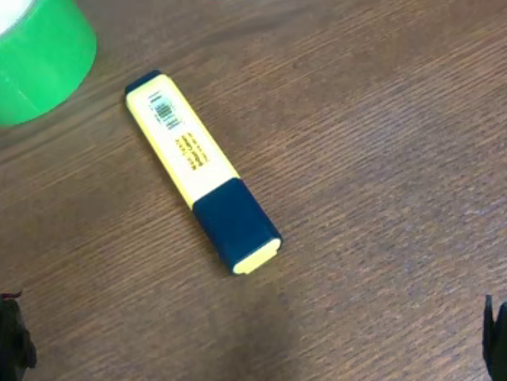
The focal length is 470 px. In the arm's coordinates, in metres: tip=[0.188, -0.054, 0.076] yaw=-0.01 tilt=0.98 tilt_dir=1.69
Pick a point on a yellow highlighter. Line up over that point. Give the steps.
Yellow highlighter: pixel (236, 224)
Where the gripper would land: (306, 374)
Error right in the picture ~ -0.025 m
Error up in the picture ~ 0.054 m
Picture right, in the arm's axes = (cos(yaw), sin(yaw)) = (cos(-0.01), sin(-0.01)) = (1.000, -0.010)
Picture up, in the arm's axes = (-sin(yaw), cos(yaw)) = (0.010, 1.000)
Move = error right * picture right + error up * picture up = -0.025 * (1.000, -0.010) + 0.054 * (0.010, 1.000) = (-0.024, 0.054) m
Goal = tip + move = (0.188, -0.054) + (-0.024, 0.054) = (0.164, 0.000) m
Length of the move = sqrt((-0.024)**2 + 0.054**2) = 0.059 m
Lined up before the move (within 0.02 m)? 0.059 >= 0.02, so no
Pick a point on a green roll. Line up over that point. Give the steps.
Green roll: pixel (3, 35)
Where the gripper would land: (306, 374)
Error right in the picture ~ -0.131 m
Error up in the picture ~ 0.141 m
Picture right, in the arm's axes = (cos(yaw), sin(yaw)) = (cos(-0.01), sin(-0.01)) = (1.000, -0.010)
Picture up, in the arm's axes = (-sin(yaw), cos(yaw)) = (0.010, 1.000)
Move = error right * picture right + error up * picture up = -0.131 * (1.000, -0.010) + 0.141 * (0.010, 1.000) = (-0.130, 0.142) m
Goal = tip + move = (0.188, -0.054) + (-0.130, 0.142) = (0.058, 0.088) m
Length of the move = sqrt((-0.130)**2 + 0.142**2) = 0.193 m
Lined up before the move (within 0.02 m)? 0.193 >= 0.02, so no
